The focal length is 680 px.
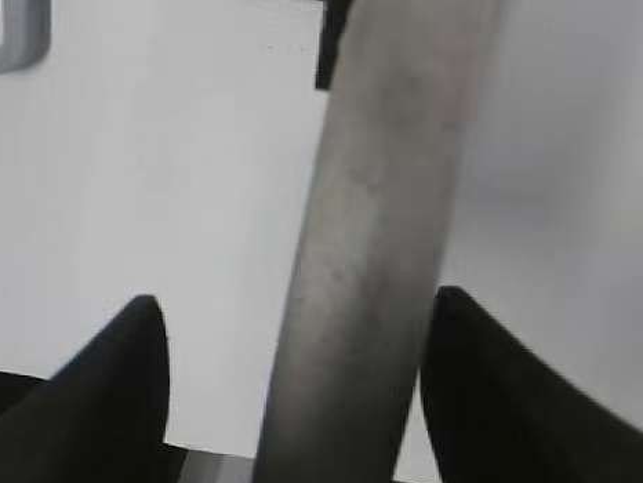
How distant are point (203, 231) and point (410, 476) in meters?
0.14

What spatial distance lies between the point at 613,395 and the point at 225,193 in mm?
168

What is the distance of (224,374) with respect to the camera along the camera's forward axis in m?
0.27

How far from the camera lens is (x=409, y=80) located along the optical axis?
0.270ft

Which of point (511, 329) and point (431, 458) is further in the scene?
point (431, 458)

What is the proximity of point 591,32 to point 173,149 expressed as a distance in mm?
137

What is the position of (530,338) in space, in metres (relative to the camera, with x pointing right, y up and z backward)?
(0.078, -0.036, -0.257)

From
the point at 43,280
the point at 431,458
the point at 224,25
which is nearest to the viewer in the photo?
the point at 224,25

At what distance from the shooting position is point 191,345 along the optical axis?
261 mm

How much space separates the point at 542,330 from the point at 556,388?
0.18 m

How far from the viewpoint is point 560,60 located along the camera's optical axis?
8.28 inches

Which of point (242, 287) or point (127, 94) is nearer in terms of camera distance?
point (127, 94)

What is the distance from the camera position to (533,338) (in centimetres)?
25.7

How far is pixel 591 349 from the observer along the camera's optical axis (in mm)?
259

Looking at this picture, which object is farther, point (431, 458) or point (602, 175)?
point (431, 458)

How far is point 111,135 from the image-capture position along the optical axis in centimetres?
22.3

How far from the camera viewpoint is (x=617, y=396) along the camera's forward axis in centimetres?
26.9

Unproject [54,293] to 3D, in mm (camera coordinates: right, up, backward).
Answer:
(-99, -19, -251)

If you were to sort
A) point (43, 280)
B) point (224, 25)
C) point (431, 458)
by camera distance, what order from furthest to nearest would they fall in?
point (431, 458), point (43, 280), point (224, 25)

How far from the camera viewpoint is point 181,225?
0.24 meters

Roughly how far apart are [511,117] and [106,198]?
0.455ft

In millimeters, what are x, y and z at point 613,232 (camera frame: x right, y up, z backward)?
(100, 3, -237)

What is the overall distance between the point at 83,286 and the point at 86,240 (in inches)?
0.76
